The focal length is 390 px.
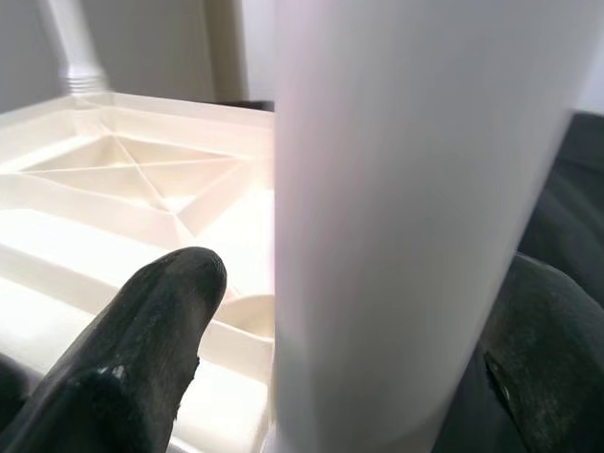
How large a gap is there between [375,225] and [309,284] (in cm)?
2.3

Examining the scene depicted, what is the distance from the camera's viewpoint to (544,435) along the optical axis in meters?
0.065

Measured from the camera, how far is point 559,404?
0.206 ft

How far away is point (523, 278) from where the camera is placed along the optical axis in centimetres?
7.3

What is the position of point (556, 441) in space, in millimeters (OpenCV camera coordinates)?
(41, 35, 63)

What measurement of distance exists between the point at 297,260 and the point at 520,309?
0.043 metres

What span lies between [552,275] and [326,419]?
0.052 meters

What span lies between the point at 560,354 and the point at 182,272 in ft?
0.228

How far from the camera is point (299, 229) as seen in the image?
0.067 metres

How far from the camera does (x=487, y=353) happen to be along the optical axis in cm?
7.6

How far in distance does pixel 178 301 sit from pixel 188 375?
1.5 centimetres

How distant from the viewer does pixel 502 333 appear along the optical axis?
75mm

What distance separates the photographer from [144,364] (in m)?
0.062

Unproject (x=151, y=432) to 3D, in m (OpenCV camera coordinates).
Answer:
(-0.024, 0.033, 0.062)

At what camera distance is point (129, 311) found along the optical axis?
2.60 inches

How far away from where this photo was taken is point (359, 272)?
2.41 inches

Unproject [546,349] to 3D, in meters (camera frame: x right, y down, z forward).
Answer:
(0.042, 0.021, 0.066)

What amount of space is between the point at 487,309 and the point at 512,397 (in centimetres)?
1.6
